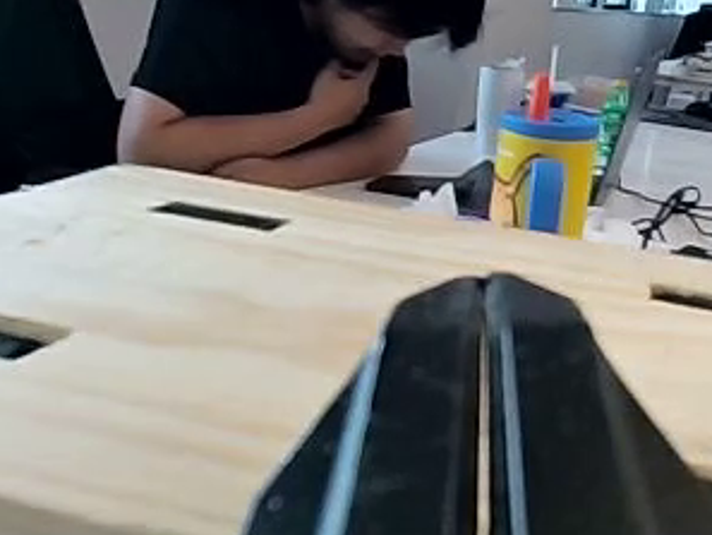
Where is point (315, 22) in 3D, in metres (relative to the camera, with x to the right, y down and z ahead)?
(-0.056, -0.352, 1.070)

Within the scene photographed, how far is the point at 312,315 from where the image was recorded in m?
0.162

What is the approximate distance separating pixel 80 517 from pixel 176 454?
0.054 feet

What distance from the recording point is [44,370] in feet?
0.454

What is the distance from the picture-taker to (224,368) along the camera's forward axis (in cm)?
14.0

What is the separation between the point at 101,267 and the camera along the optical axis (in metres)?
0.182

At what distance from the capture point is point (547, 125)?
0.576 meters

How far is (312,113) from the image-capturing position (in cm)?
107.1

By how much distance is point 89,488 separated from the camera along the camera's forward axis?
0.108 metres

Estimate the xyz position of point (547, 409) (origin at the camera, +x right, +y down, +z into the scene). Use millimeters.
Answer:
(18, 13, 67)

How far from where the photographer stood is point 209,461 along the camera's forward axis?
11.4cm

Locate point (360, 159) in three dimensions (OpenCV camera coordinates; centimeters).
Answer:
(1.0, -16.8, 114.3)

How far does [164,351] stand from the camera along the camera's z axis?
0.146 metres
